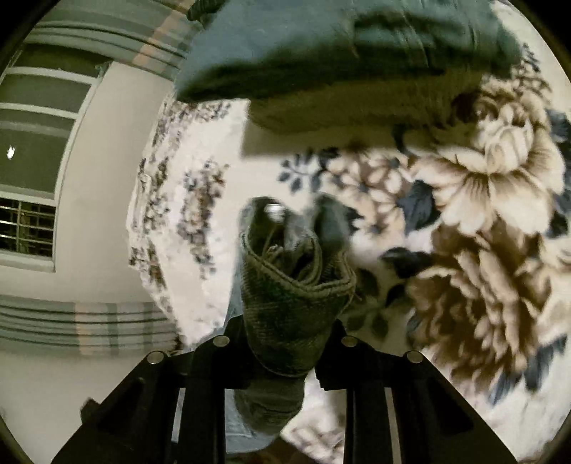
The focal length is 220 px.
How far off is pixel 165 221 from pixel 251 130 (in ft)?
1.29

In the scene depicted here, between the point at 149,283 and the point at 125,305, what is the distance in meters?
0.81

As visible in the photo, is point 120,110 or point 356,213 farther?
point 120,110

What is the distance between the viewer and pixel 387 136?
8.03 inches

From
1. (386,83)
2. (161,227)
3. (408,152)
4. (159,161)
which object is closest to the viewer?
(386,83)

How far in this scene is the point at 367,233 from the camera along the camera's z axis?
0.716 feet

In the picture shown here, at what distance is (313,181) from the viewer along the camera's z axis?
0.27 meters

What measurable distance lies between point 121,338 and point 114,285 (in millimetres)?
397

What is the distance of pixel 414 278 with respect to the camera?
18.3 cm

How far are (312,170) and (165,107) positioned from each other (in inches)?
44.17

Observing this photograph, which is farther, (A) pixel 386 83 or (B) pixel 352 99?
(B) pixel 352 99

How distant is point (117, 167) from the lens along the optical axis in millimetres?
1071

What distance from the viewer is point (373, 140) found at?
0.21 metres

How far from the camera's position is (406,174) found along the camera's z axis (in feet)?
0.62

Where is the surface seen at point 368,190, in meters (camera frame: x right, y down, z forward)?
(0.090, -0.057, 0.218)

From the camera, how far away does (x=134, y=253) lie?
880mm

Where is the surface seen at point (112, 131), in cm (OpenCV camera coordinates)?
(-114.2, -74.5, 96.9)
